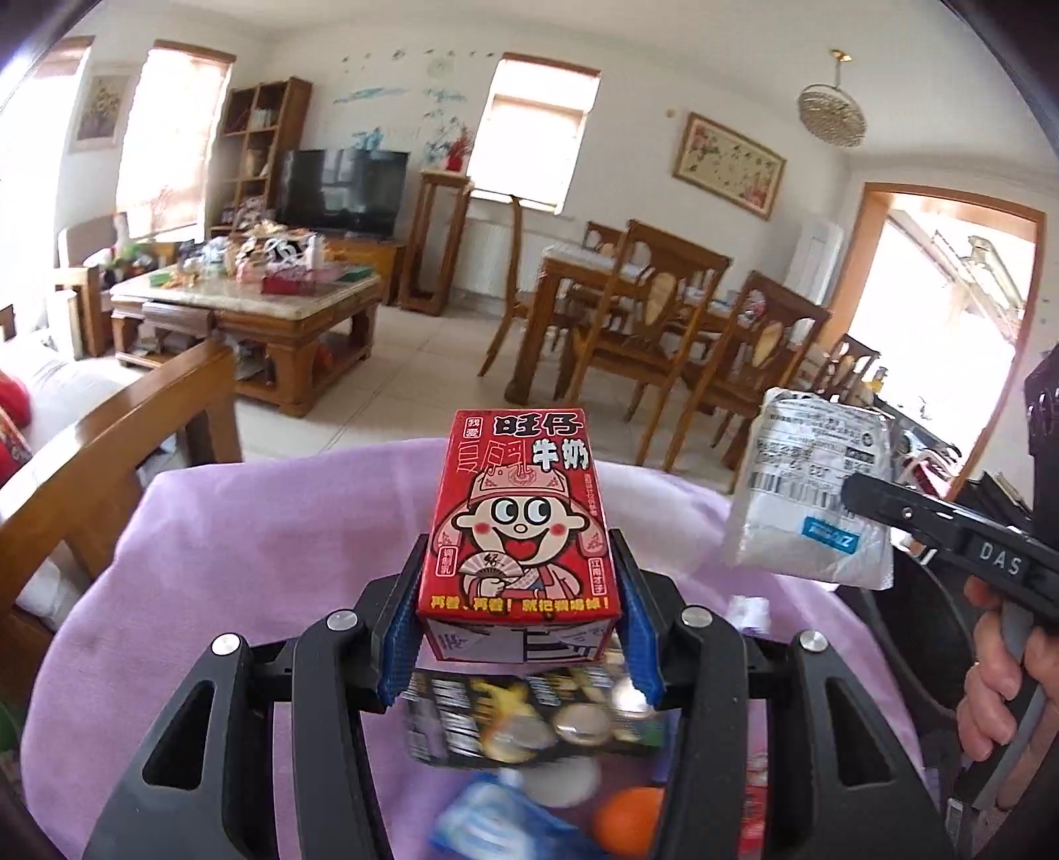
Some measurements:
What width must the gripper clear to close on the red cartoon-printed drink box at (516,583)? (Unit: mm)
It measures about 46 millimetres.
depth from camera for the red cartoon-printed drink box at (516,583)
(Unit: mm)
It's 92 millimetres away.
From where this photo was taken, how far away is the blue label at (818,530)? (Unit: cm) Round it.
Around 14 centimetres.
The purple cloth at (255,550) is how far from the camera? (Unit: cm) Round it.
The purple cloth at (255,550) sits about 20 centimetres away.
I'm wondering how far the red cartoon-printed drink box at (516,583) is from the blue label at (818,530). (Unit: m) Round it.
Best guess: 0.14 metres.
